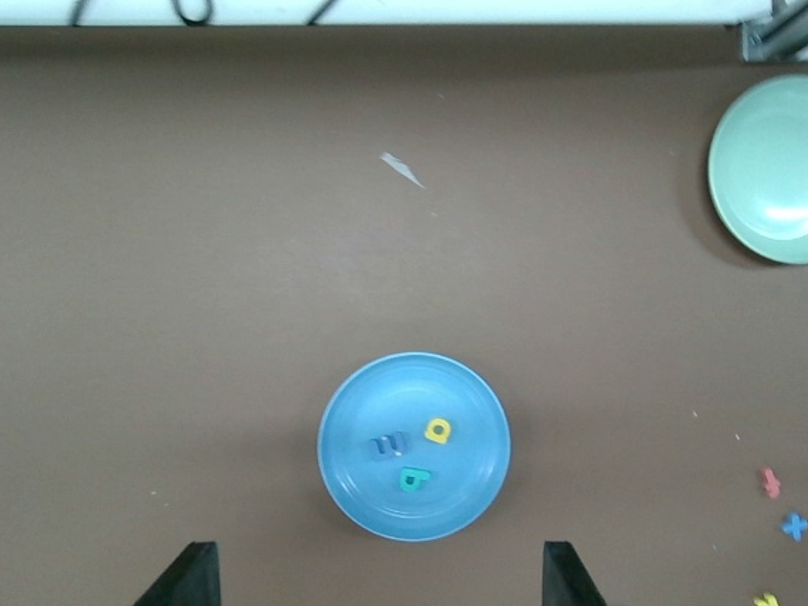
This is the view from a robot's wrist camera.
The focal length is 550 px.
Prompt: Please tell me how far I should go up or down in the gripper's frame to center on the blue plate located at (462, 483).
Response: Down 4.8 inches

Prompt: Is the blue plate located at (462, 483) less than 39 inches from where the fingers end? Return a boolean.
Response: True

